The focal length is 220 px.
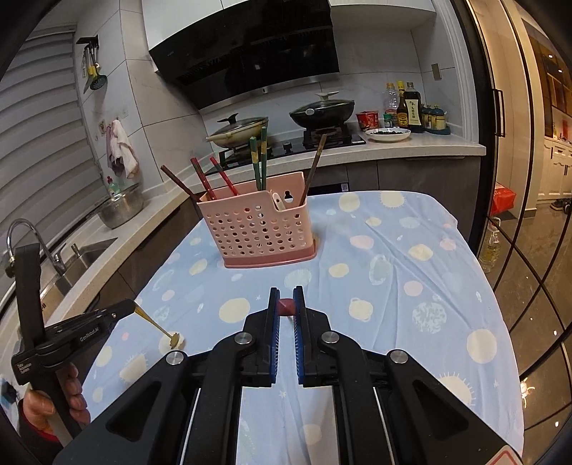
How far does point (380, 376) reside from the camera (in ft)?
0.207

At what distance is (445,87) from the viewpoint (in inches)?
27.67

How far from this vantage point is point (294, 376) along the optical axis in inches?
9.00

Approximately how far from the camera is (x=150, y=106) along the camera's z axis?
2.619 feet

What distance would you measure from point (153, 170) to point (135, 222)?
0.326 metres

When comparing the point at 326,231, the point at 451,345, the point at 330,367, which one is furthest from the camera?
the point at 326,231

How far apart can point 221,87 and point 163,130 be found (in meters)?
0.439

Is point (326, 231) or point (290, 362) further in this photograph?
point (326, 231)

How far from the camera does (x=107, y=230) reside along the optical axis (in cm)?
79.0

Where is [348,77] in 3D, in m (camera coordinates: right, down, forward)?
(0.361, -0.967, 1.014)

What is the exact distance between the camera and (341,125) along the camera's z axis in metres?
0.918

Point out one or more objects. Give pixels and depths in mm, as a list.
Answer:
- dark red chopstick (285, 307): 117 mm
- small gold flower-bowl spoon (173, 338): 295 mm

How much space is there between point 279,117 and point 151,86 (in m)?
0.798

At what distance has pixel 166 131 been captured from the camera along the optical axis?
934mm

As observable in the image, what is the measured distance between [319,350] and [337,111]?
100.1 centimetres

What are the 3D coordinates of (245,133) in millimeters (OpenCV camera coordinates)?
(-200, -514, 970)

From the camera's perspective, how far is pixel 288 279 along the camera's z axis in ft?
1.229
